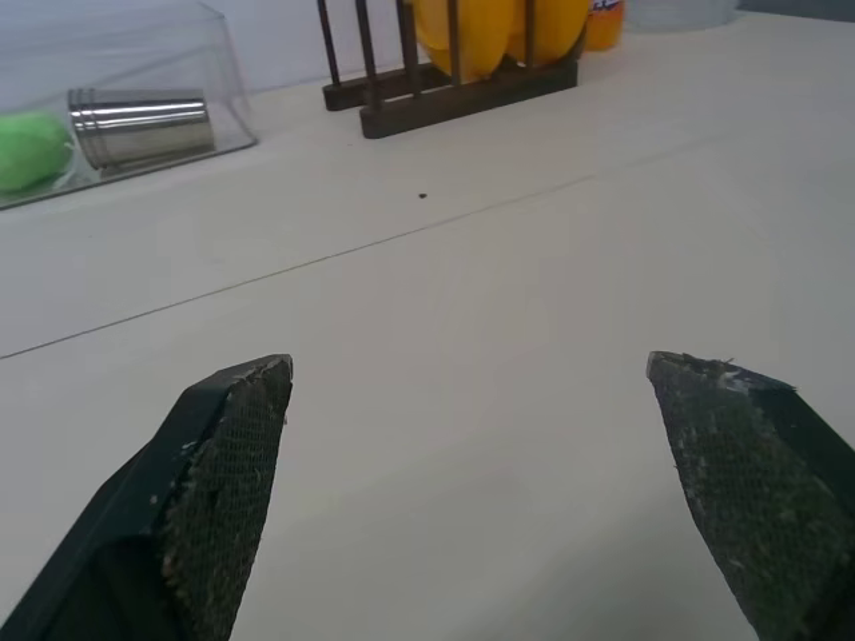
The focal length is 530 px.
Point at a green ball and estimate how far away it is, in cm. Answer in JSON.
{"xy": [36, 150], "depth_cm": 38.4}
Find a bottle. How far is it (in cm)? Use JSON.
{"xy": [604, 26], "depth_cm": 54.1}
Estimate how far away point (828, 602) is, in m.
0.061
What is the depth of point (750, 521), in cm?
7.2
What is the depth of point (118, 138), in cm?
39.4
